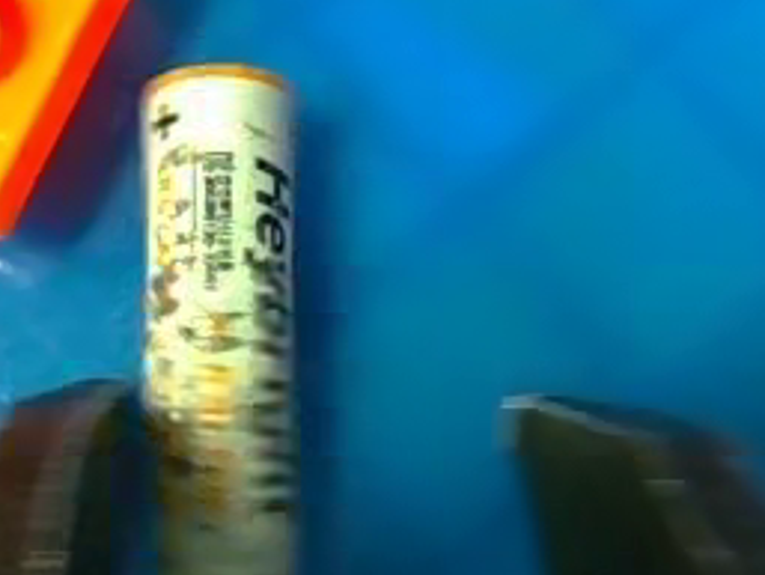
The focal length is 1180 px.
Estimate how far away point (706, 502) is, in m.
0.086
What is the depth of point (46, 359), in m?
0.119
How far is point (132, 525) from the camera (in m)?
0.109
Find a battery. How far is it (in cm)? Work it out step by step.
Location: (215, 123)
Edge pixels: (146, 334), (292, 333)
Span in the image = sqrt((292 - 146)**2 + (334 - 333)**2) = 146 px
Physical span ~ 1.4 cm
Depth = focal length * physical span / span in the image = 1180 * 1.4 / 146 = 11.3 cm
